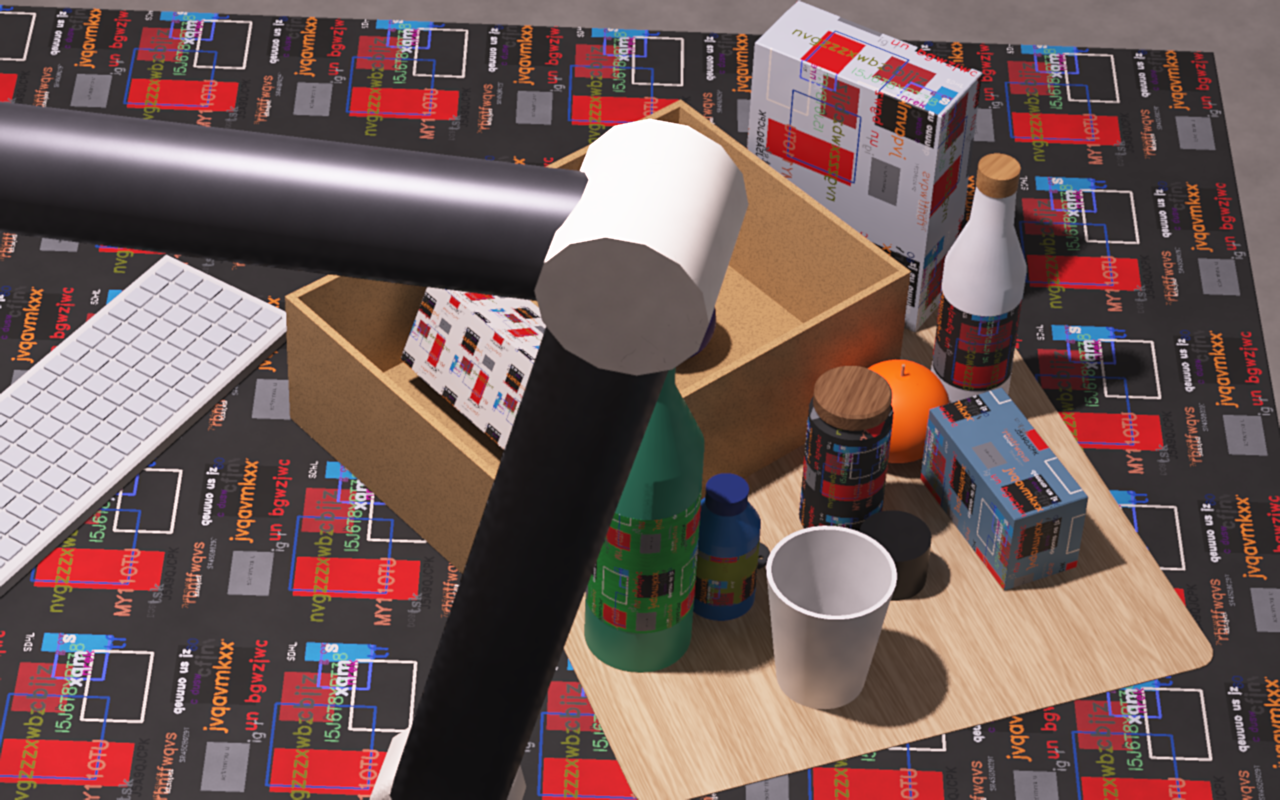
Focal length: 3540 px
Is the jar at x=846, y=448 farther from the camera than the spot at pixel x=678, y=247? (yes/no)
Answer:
Yes.
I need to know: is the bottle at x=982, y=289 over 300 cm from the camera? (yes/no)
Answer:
No.
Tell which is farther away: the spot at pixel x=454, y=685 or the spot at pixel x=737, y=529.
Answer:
The spot at pixel x=737, y=529 is the farther one.
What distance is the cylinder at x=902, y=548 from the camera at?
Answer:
Its depth is about 251 cm.
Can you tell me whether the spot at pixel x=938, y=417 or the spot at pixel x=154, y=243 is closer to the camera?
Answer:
Going with the spot at pixel x=154, y=243.
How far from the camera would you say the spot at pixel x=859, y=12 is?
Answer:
Around 455 cm.
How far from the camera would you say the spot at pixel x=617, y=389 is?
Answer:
It's about 188 cm away.
